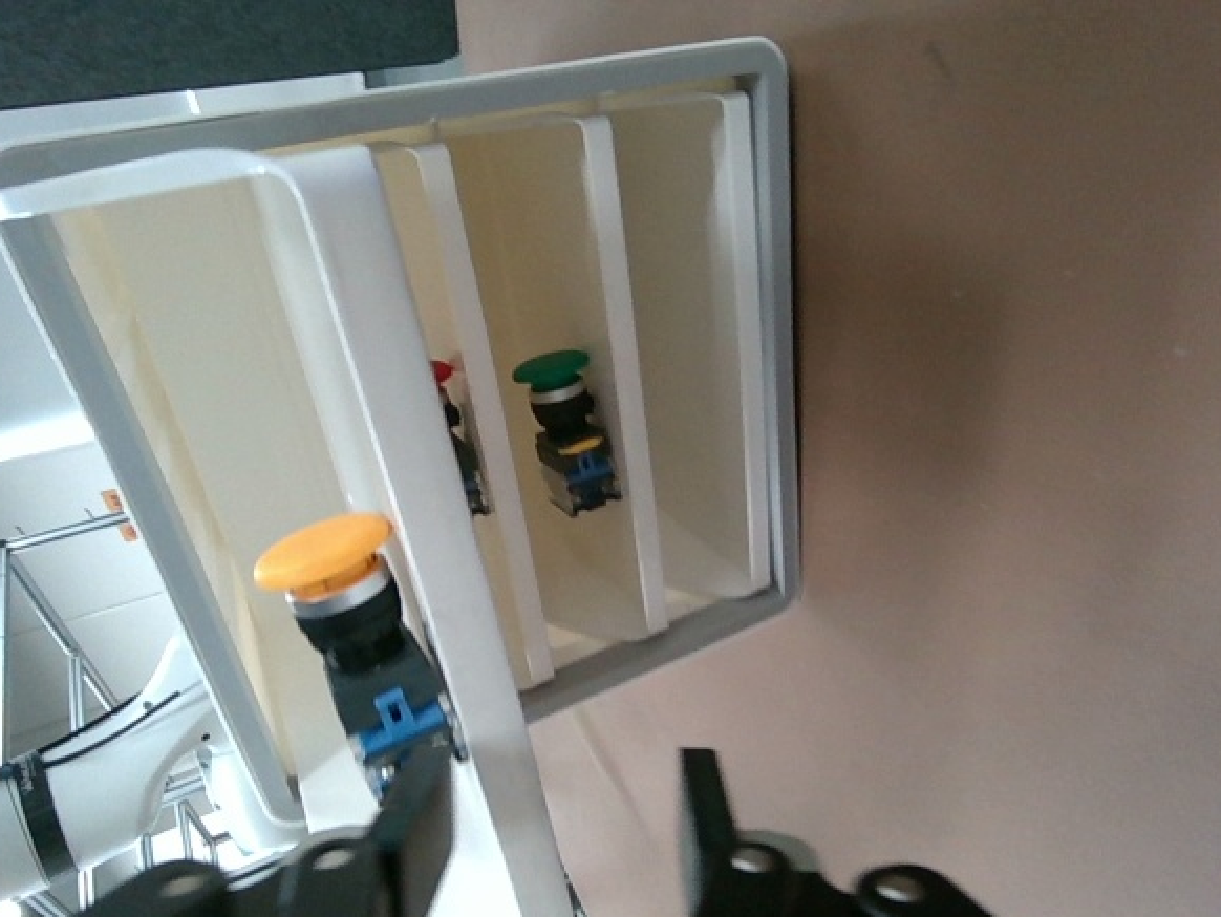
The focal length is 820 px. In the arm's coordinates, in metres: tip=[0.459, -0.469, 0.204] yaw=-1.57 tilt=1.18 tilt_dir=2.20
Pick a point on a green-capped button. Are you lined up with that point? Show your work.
Green-capped button: at (557, 420)
Spot straight below the gripper: (1198, 515)
Offset right in the picture ~ -0.232 m
Offset up in the picture ~ -0.062 m, ignoring height (the point only appears above the landing spot because of the viewpoint)
Picture right, in the arm's axes = (cos(yaw), sin(yaw)) = (cos(-1.57), sin(-1.57)) = (0.001, -1.000)
Picture up, in the arm's axes = (-sin(yaw), cos(yaw)) = (1.000, 0.001)
Move = offset right * picture right + offset up * picture up = -0.232 * (0.001, -1.000) + (-0.062) * (1.000, 0.001) = (-0.062, 0.232) m
Target = tip + move = (0.459, -0.469) + (-0.062, 0.232) = (0.397, -0.237) m
Distance to move = sqrt((-0.062)**2 + 0.232**2) = 0.240 m
Lined up (within 0.02 m)? 0.240 >= 0.02, so no
